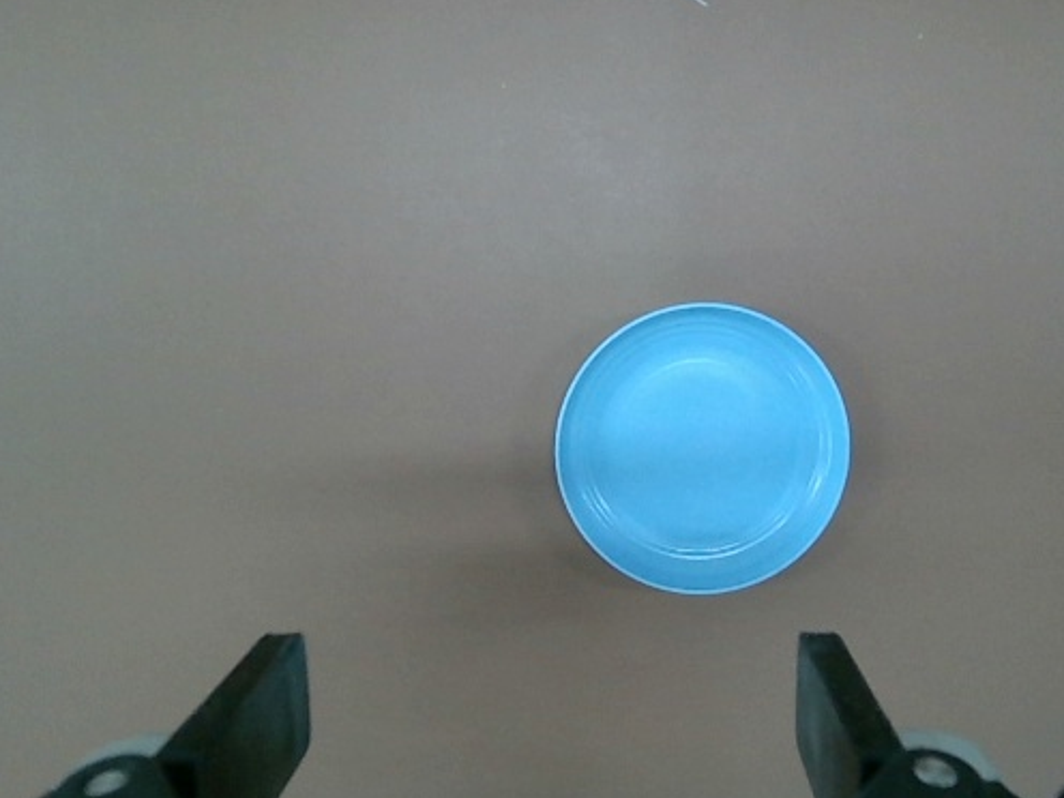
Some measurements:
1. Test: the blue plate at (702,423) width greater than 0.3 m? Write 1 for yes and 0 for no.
0
